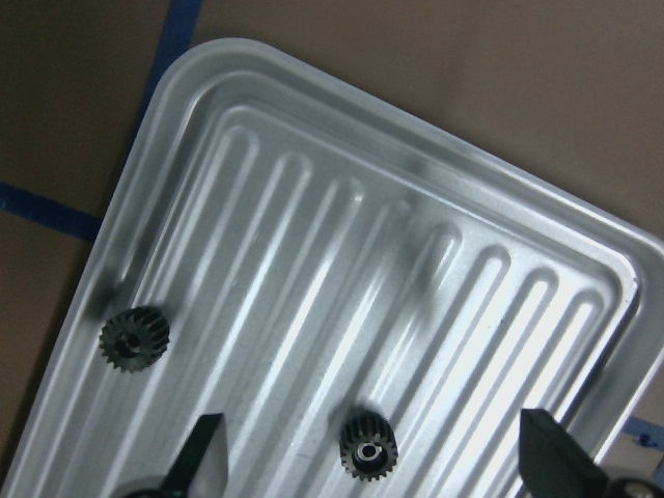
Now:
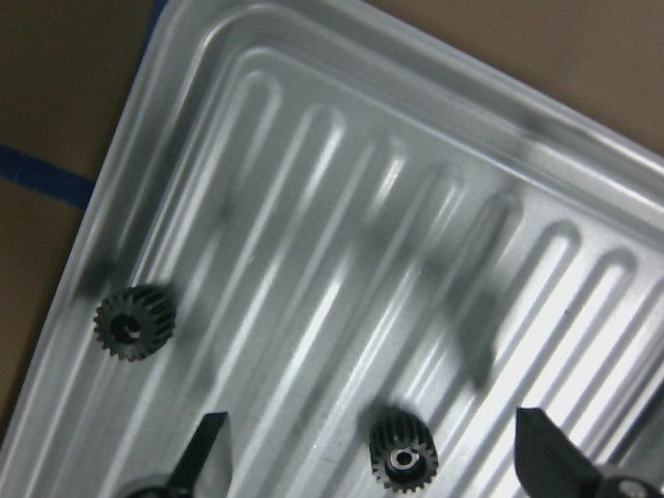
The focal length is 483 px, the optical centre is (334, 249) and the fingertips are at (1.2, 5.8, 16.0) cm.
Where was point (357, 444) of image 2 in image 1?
[329, 441]
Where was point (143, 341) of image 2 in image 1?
[143, 355]
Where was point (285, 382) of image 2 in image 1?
[266, 387]
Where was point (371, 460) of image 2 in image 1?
[341, 453]
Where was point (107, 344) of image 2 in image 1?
[111, 359]
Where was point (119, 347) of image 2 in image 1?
[122, 360]
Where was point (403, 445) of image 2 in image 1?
[367, 439]
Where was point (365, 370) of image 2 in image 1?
[334, 376]
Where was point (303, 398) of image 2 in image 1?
[281, 402]
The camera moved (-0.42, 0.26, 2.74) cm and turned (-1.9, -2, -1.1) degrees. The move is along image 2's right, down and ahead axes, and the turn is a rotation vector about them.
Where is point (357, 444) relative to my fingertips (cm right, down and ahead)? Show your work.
Match in image 1: (329, 441)
Lens distortion: small
With the camera's turn undone = (329, 441) rotated by (1.9, 2, 1.1) degrees = (342, 423)
Parallax in y = 423 - 444 = -21 px
Pixels from centre = 423 - 249 = 174 px
Depth = (focal length * move down - pixels from centre * move ahead) / parallax = (483 * 0.26 - 174 * 2.74) / (-21) = (125.58 - 476.76) / (-21) = -351.18 / (-21) = 16.7 cm
Right of the camera = (x - centre x) * depth / focal length = (357 - 334) * 16.7 / 483 = 0.8 cm
Down from the camera = (y - centre y) * depth / focal length = (444 - 249) * 16.7 / 483 = 6.7 cm
From the fingertips = (right, down, depth) - fingertips = (0.8, 6.7, 16.7) - (1.2, 5.8, 16.0) = (-0.4, 0.9, 0.7) cm
Is that point where the fingertips would close? maybe
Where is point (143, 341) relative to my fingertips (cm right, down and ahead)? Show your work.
Match in image 1: (143, 355)
Lens distortion: small
With the camera's turn undone = (143, 355) rotated by (1.9, 2, 1.1) degrees = (162, 334)
Parallax in x = 162 - 143 = 19 px
Pixels from centre = 162 - 334 = -172 px
Depth = (focal length * move right - pixels from centre * move ahead) / parallax = (483 * (-0.42) - (-172) * 2.74) / 19 = (-202.86 - (-471.28)) / 19 = 268.42 / 19 = 14.1 cm
Right of the camera = (x - centre x) * depth / focal length = (143 - 334) * 14.1 / 483 = -5.6 cm
Down from the camera = (y - centre y) * depth / focal length = (341 - 249) * 14.1 / 483 = 2.7 cm
From the fingertips = (right, down, depth) - fingertips = (-5.6, 2.7, 14.1) - (1.2, 5.8, 16.0) = (-6.8, -3.1, -1.9) cm
Is that point where the fingertips would close? no
